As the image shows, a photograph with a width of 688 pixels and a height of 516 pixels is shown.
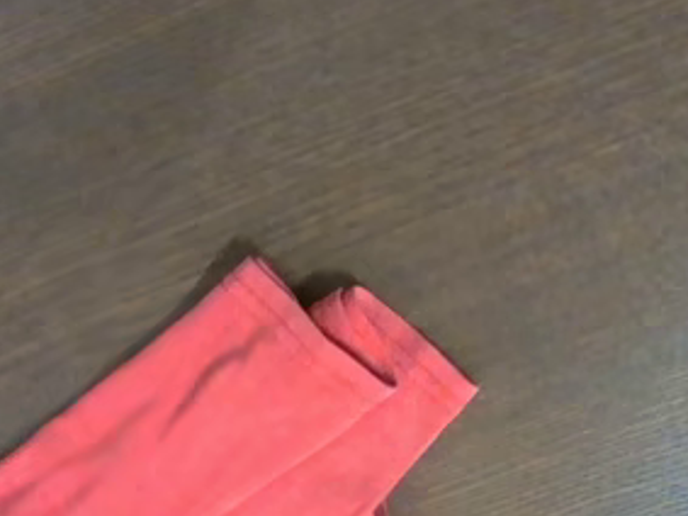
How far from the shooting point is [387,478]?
306mm

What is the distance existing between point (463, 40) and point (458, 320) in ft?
0.345

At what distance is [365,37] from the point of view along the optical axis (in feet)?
1.003

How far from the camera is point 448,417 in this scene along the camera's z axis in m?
0.299

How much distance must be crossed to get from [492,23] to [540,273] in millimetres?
95

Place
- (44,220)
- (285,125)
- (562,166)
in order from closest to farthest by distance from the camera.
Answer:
(562,166) → (285,125) → (44,220)

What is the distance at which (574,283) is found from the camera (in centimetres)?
28.7

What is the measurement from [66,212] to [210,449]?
0.109m

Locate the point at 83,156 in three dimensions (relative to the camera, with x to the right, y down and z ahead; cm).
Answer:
(-9.9, -3.9, 33.5)

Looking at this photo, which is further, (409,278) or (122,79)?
(122,79)

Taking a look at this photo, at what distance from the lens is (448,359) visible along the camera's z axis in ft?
0.983

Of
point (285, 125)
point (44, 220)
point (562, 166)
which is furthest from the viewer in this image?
point (44, 220)

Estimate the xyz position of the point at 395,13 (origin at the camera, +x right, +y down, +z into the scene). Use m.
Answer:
(0.020, -0.092, 0.302)

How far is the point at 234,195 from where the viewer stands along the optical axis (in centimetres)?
32.0

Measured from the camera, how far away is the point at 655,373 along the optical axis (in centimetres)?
28.0

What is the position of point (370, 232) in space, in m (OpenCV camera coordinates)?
(0.011, -0.010, 0.307)

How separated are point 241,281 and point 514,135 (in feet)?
0.386

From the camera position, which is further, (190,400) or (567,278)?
(190,400)

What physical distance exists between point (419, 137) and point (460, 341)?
79mm

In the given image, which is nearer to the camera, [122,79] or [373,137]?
[373,137]

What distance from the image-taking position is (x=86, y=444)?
13.27 inches

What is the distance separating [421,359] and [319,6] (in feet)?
0.456

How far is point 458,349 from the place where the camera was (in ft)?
0.981
